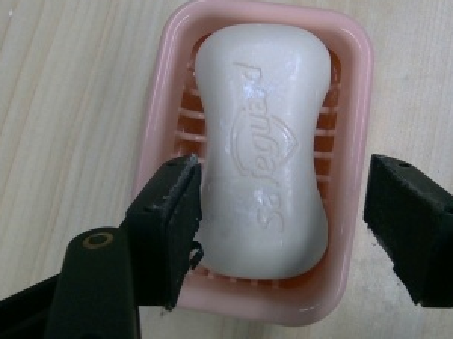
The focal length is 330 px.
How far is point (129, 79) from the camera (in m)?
0.16
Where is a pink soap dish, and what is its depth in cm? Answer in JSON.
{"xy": [292, 302], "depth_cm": 12.2}
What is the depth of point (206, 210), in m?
0.10
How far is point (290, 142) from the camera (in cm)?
11.1
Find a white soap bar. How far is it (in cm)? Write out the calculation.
Pixel: (263, 64)
Endpoints: (262, 24), (262, 277)
Apparent span = 277 − 24 = 253 px
Physical span ≈ 8.9 cm
Distance from the camera = focal length × physical span / apparent span = 330 × 8.9 / 253 = 11.6 cm
